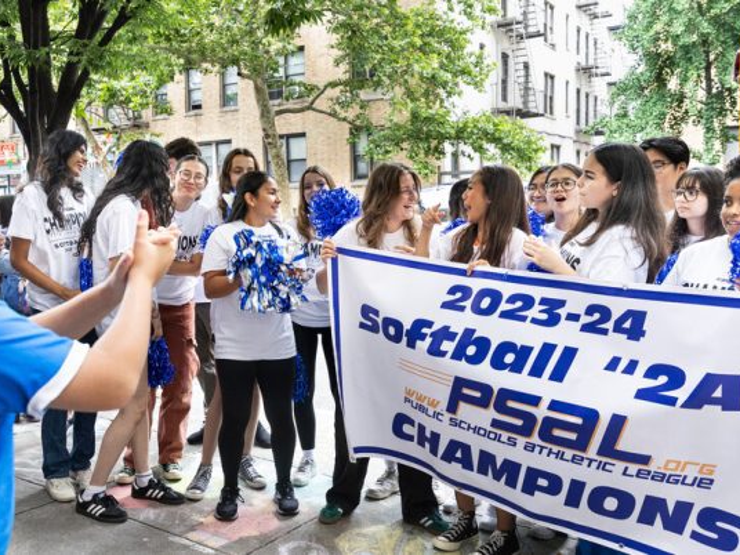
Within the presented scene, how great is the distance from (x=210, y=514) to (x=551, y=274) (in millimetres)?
2449

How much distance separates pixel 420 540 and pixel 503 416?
3.88 feet

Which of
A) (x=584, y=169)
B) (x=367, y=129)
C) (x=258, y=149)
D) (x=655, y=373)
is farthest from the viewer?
(x=258, y=149)

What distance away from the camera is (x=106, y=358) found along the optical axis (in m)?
1.49

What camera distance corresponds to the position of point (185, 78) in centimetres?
2936

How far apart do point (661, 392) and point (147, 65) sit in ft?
22.5

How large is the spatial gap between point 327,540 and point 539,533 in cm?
114

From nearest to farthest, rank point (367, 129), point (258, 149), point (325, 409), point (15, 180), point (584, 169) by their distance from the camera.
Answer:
point (584, 169) < point (325, 409) < point (367, 129) < point (258, 149) < point (15, 180)

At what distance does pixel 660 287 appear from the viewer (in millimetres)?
2875

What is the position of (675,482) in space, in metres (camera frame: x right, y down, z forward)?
(1.14, 0.76, 2.88)

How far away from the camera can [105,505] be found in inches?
167

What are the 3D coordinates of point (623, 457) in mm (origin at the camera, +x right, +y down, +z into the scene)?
(976, 695, 2977)

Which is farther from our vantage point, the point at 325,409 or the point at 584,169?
the point at 325,409

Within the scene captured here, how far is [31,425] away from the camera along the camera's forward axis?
6.08 m

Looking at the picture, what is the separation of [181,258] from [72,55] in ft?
11.3

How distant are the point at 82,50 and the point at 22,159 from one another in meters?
30.9

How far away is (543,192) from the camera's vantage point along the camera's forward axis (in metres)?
5.82

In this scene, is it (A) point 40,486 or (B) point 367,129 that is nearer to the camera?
(A) point 40,486

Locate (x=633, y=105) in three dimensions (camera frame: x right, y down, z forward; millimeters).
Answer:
(8088, -5291, 23777)

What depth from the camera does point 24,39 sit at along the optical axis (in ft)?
24.9

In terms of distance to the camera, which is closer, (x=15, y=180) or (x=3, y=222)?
(x=3, y=222)

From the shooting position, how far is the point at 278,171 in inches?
871

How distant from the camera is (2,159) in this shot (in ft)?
110
